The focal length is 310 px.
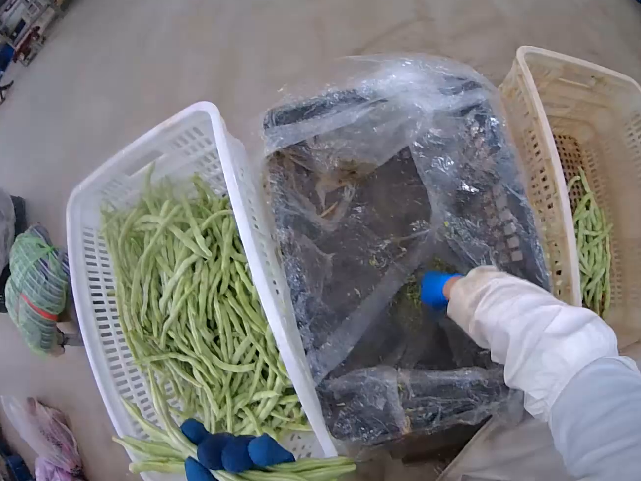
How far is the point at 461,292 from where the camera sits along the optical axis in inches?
14.26

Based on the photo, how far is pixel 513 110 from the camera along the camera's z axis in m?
0.472

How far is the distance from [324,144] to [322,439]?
1.382ft

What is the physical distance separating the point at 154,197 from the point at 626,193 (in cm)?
116.2

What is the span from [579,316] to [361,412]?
0.952 feet

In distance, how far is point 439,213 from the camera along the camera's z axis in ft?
1.651

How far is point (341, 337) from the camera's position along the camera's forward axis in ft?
1.324

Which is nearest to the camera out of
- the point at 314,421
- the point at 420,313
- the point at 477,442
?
the point at 314,421

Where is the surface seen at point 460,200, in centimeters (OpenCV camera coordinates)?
(23.4, -7.0, 47.1)

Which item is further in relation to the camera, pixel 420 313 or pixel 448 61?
pixel 420 313

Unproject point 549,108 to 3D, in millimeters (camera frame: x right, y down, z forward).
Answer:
(558, -345, 550)

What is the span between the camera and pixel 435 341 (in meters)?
0.564

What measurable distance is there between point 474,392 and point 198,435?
1.133 feet

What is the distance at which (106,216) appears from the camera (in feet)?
1.747

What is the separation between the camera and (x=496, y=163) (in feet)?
1.283

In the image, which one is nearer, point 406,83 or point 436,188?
point 406,83

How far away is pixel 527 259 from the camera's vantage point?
1.182 ft

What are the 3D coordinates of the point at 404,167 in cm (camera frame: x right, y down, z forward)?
(15.4, -13.7, 54.1)

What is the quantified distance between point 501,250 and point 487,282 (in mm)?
119

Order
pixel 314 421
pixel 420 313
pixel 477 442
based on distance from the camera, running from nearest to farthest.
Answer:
pixel 314 421 → pixel 477 442 → pixel 420 313

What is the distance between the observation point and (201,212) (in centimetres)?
62.0

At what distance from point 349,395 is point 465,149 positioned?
1.338ft
